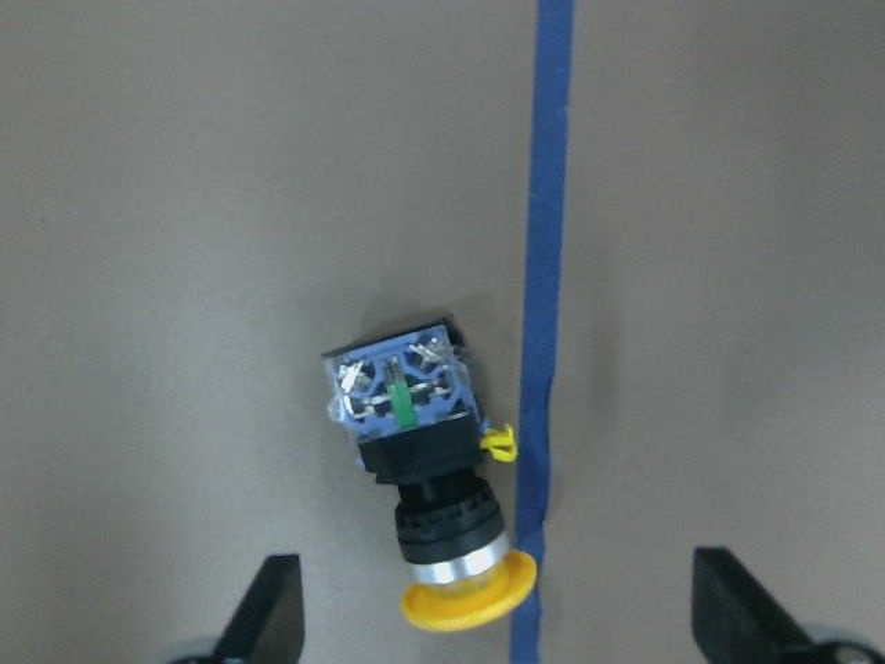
Compute the distance between the fingertips and the button at pixel (414,472).
3.0 centimetres.
